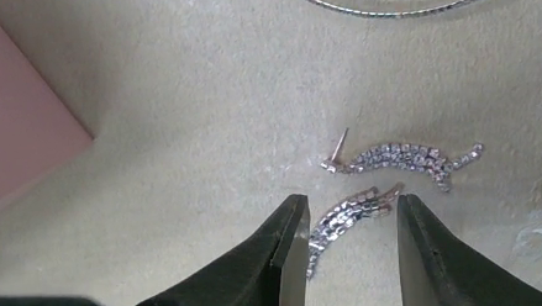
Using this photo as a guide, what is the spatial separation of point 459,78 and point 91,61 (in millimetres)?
116

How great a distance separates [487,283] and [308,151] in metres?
0.09

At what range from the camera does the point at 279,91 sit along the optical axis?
16.5cm

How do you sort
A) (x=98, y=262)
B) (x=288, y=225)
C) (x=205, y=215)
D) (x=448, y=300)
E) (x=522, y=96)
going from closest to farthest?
(x=448, y=300) → (x=288, y=225) → (x=522, y=96) → (x=205, y=215) → (x=98, y=262)

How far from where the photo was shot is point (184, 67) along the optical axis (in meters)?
0.17

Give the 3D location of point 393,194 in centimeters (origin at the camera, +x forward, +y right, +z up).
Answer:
(16.4, 3.8, -1.3)

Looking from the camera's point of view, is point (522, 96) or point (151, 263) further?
point (151, 263)

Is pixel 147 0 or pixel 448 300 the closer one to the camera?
pixel 448 300

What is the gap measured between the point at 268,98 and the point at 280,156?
1.9cm

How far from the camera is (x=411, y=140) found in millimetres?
156

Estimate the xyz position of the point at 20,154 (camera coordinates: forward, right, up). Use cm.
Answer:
(17.2, -7.3, -0.1)

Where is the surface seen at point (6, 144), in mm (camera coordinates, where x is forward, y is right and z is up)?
(169, -75, 2)

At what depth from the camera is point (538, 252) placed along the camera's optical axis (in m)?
0.16

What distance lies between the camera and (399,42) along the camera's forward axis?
146 millimetres

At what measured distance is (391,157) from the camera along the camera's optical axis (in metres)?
0.16

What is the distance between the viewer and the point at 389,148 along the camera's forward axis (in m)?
0.16

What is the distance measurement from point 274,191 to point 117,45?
0.222 ft

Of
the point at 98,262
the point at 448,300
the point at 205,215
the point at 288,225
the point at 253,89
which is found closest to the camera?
the point at 448,300

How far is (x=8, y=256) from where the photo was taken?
0.23 meters

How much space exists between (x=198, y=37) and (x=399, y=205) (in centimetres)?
7.8

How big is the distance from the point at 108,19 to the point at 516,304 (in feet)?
0.48

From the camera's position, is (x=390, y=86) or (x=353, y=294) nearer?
(x=390, y=86)

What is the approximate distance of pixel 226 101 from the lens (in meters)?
0.17
